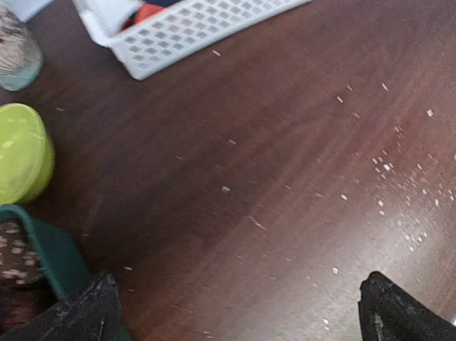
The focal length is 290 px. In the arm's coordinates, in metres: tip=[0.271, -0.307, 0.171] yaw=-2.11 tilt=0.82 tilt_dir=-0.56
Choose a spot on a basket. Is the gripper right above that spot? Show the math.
Basket: pixel (207, 17)
Where the gripper would land: (236, 270)
Gap right in the image ≈ -0.032 m
Gap up in the image ≈ 0.244 m
Image right, in the arm's axes = (cos(yaw), sin(yaw)) = (cos(-2.11), sin(-2.11)) = (-0.513, -0.858)
Image up, in the arm's axes = (-sin(yaw), cos(yaw)) = (0.858, -0.513)
Move = gap right × image right + gap up × image up = -0.032 × (-0.513, -0.858) + 0.244 × (0.858, -0.513) = (0.226, -0.098) m
New position = tip + move = (0.271, -0.307) + (0.226, -0.098) = (0.497, -0.405) m
Length of the move = √(0.226² + (-0.098)²) = 0.246 m
Lined up (within 0.02 m)? 0.246 ≥ 0.02, so no
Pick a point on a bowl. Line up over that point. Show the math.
Bowl: pixel (9, 154)
Where the gripper would land: (236, 270)
Gap right in the image ≈ -0.263 m
Gap up in the image ≈ 0.101 m
Image right, in the arm's axes = (cos(yaw), sin(yaw)) = (cos(-2.11), sin(-2.11)) = (-0.513, -0.858)
Image up, in the arm's axes = (-sin(yaw), cos(yaw)) = (0.858, -0.513)
Move = gap right × image right + gap up × image up = -0.263 × (-0.513, -0.858) + 0.101 × (0.858, -0.513) = (0.222, 0.174) m
New position = tip + move = (0.271, -0.307) + (0.222, 0.174) = (0.493, -0.133) m
Length of the move = √(0.222² + 0.174²) = 0.282 m
Lined up before the move (within 0.02 m)? 0.282 ≥ 0.02, so no
